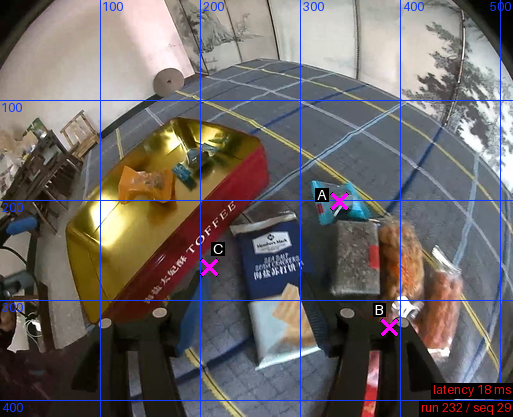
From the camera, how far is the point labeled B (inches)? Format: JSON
{"estimate_in": 2.4}
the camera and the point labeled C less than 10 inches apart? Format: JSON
{"estimate": true}
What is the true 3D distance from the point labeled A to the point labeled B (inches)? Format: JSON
{"estimate_in": 4.4}
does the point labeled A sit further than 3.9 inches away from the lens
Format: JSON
{"estimate": true}
